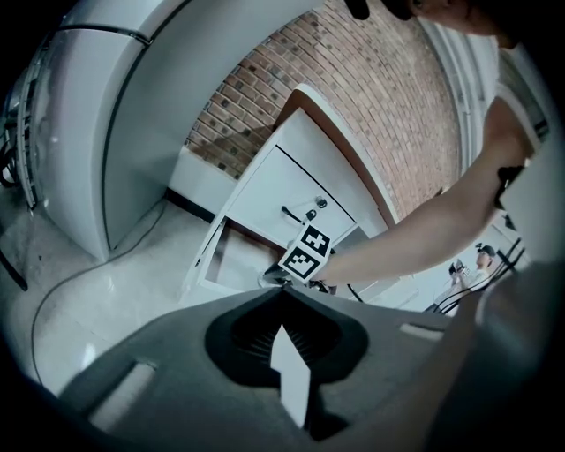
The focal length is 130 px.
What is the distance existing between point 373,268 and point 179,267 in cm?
75.3

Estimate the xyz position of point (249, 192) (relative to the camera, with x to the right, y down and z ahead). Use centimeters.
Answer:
(-7.1, -6.5, 27.0)

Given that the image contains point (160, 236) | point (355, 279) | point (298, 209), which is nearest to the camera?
point (355, 279)

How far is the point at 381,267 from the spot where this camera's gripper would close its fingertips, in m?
0.15

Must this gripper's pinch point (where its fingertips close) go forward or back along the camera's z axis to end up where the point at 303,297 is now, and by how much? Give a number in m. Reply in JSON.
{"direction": "back", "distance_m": 0.025}

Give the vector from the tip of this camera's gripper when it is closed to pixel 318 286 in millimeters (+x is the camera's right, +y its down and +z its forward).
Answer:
(68, 84, 160)

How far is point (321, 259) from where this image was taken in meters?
0.22

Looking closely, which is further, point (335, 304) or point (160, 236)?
point (160, 236)

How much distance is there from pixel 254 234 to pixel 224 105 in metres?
0.67

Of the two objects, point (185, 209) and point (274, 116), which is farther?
point (185, 209)

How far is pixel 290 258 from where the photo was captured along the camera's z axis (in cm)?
23.5

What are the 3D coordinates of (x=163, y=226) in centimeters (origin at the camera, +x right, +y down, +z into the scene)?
(-65.5, 1.5, 58.5)

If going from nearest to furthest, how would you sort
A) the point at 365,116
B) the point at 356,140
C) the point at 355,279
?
the point at 356,140, the point at 355,279, the point at 365,116

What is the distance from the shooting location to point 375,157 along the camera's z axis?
2.561 feet

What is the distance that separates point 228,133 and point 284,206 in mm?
612

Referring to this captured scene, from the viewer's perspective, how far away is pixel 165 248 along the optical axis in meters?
0.53

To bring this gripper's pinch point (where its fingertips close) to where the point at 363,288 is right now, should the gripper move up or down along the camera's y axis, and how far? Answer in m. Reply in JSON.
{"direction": "down", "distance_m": 0.319}

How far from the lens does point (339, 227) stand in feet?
1.17

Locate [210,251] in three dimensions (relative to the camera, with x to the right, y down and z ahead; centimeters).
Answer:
(-16.5, 6.2, 27.6)

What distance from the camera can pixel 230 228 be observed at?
1.602 ft

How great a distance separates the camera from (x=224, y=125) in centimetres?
57.2

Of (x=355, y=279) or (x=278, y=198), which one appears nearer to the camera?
(x=355, y=279)

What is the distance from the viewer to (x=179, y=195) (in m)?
0.70

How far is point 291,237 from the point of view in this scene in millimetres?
355

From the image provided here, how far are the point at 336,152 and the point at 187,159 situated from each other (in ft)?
2.53

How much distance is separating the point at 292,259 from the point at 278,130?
233mm

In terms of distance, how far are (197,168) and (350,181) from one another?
30.20 inches
